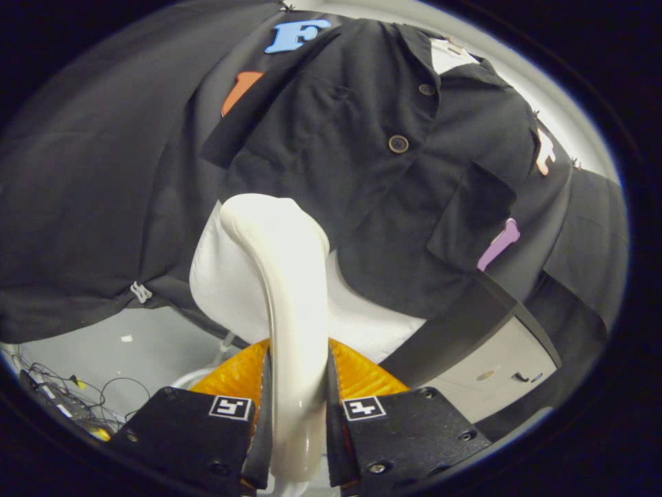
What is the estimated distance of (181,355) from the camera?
77.5 cm

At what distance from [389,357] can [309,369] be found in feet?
0.89

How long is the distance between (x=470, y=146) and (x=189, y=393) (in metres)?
0.36

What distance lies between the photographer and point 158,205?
2.372 feet

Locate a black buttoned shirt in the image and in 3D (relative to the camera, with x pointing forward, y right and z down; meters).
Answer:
(380, 159), at (0.222, 0.057, -0.112)

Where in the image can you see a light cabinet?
[497, 373]

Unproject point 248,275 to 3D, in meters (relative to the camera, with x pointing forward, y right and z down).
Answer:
(0.238, -0.093, 0.035)

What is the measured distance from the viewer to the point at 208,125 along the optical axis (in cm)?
61.8

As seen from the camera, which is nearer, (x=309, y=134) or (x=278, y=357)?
(x=278, y=357)

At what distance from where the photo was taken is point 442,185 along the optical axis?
0.758 feet

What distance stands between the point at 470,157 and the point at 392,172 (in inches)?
4.92

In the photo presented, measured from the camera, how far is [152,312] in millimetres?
898

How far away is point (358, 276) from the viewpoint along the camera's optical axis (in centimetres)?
26.0

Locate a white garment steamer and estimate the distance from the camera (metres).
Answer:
(276, 276), 0.129 metres

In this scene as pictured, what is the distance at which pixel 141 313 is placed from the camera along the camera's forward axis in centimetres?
83.7

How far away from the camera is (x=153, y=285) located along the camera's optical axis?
938mm

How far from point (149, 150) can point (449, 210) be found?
90.9 centimetres

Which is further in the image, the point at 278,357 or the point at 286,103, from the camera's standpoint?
the point at 286,103

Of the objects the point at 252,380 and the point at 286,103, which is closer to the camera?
the point at 252,380

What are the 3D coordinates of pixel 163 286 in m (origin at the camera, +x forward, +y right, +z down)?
(0.958, -0.923, 0.241)
